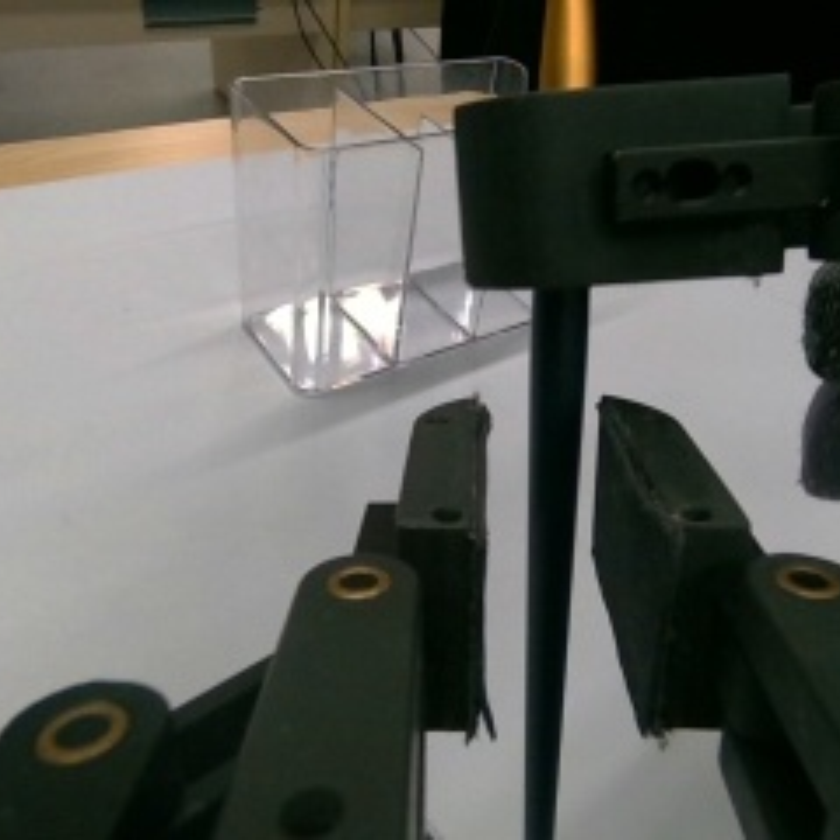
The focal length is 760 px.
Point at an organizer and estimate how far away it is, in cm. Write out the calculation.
Position in the image: (362, 302)
Edges: (376, 68), (390, 369)
Span in the image = sqrt((390 - 376)^2 + (369 - 68)^2) = 301 px
Real span ≈ 11.6 cm
Depth = focal length * real span / span in the image = 760 * 11.6 / 301 = 29.3 cm
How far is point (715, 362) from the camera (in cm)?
35.6
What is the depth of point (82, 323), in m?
0.31
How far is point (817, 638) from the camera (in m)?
0.06
